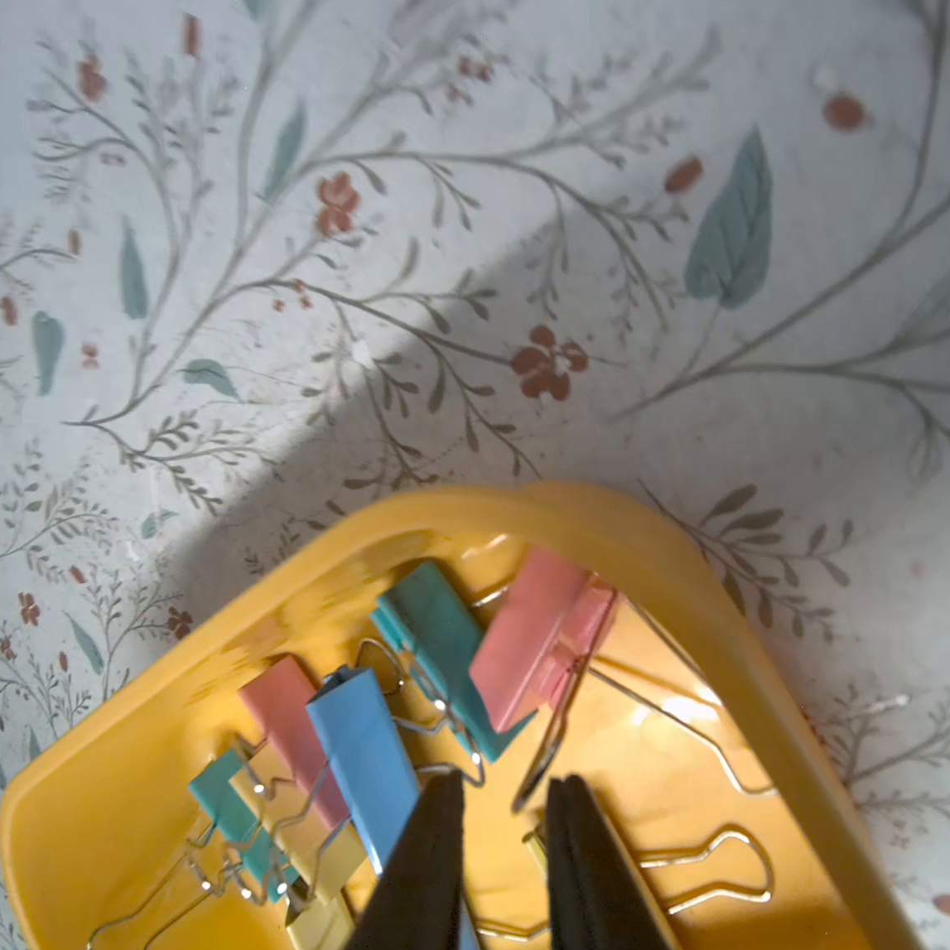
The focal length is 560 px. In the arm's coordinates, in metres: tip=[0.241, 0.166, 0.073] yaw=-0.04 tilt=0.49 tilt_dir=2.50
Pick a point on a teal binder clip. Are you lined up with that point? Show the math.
Teal binder clip: at (421, 615)
Spot straight below the gripper: (601, 651)
Gap right in the image ≈ -0.046 m
Gap up in the image ≈ 0.007 m
Image right, in the arm's axes = (cos(yaw), sin(yaw)) = (cos(-0.04), sin(-0.04)) = (0.999, -0.040)
Image up, in the arm's axes = (-sin(yaw), cos(yaw)) = (0.040, 0.999)
Move = gap right * image right + gap up * image up = -0.046 * (0.999, -0.040) + 0.007 * (0.040, 0.999) = (-0.046, 0.009) m
Target = tip + move = (0.241, 0.166) + (-0.046, 0.009) = (0.195, 0.175) m
Length of the move = sqrt((-0.046)^2 + 0.009^2) = 0.047 m
Lined up (within 0.02 m)? 0.047 >= 0.02, so no
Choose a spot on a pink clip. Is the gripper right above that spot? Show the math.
Pink clip: at (277, 695)
Spot straight below the gripper: (601, 651)
Gap right in the image ≈ -0.104 m
Gap up in the image ≈ -0.030 m
Image right, in the arm's axes = (cos(yaw), sin(yaw)) = (cos(-0.04), sin(-0.04)) = (0.999, -0.040)
Image up, in the arm's axes = (-sin(yaw), cos(yaw)) = (0.040, 0.999)
Move = gap right * image right + gap up * image up = -0.104 * (0.999, -0.040) + (-0.030) * (0.040, 0.999) = (-0.105, -0.026) m
Target = tip + move = (0.241, 0.166) + (-0.105, -0.026) = (0.136, 0.140) m
Length of the move = sqrt((-0.105)^2 + (-0.026)^2) = 0.108 m
Lined up (within 0.02 m)? 0.108 >= 0.02, so no
